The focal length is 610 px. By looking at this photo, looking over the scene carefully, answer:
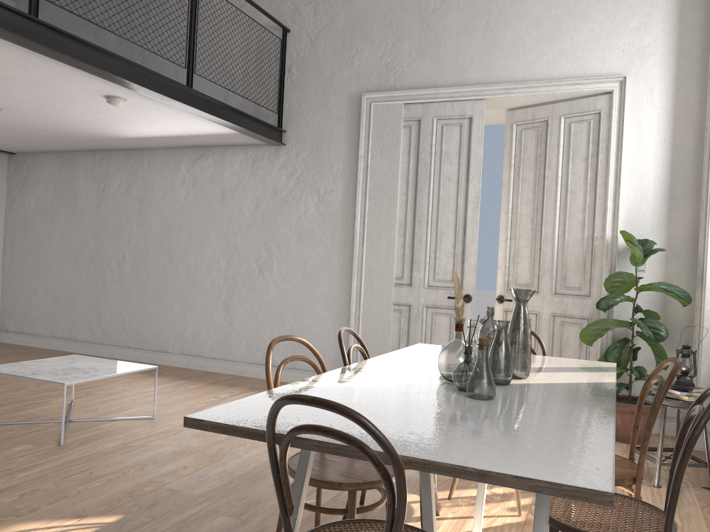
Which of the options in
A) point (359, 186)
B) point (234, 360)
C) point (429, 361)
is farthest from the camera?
point (234, 360)

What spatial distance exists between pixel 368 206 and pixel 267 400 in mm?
4229

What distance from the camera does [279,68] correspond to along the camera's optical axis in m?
6.27

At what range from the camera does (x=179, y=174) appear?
6935mm

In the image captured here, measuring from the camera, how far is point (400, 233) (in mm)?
5934

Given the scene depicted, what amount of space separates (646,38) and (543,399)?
4111 millimetres

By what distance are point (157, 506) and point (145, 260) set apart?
4.54 meters

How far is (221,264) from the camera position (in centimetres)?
670

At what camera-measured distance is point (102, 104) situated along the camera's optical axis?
16.8 feet

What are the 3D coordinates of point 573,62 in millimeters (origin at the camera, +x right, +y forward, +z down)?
(1879, 5298, -1799)

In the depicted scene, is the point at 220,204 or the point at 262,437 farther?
the point at 220,204

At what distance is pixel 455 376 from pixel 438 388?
0.29 feet

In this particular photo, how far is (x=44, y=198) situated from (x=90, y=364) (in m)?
4.10

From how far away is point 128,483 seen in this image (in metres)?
3.28

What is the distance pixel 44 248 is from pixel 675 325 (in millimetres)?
7104

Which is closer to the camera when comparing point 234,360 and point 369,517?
point 369,517

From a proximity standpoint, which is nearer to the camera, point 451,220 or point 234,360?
point 451,220

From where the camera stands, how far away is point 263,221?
6.50 m

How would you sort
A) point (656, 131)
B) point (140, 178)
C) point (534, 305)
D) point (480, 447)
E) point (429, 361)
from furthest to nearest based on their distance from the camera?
1. point (140, 178)
2. point (534, 305)
3. point (656, 131)
4. point (429, 361)
5. point (480, 447)

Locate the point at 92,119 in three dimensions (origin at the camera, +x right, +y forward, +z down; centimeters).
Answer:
(-244, 571, -141)

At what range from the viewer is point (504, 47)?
5.53 meters

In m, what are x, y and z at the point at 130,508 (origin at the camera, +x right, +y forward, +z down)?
(-1.08, 2.96, 1.14)

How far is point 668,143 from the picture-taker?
5000 millimetres
